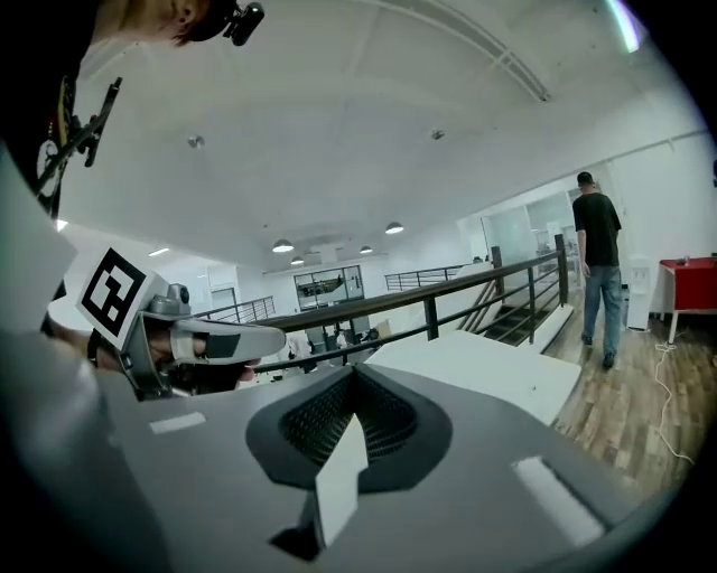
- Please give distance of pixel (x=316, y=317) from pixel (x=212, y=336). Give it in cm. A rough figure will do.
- around 63 centimeters
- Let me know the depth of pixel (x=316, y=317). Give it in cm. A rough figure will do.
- around 72 centimeters
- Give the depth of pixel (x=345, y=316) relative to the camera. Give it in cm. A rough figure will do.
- around 75 centimeters
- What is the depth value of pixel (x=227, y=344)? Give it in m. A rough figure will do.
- around 0.12 meters
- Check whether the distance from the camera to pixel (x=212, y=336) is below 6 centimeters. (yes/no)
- no
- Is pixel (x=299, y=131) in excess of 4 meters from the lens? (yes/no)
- no
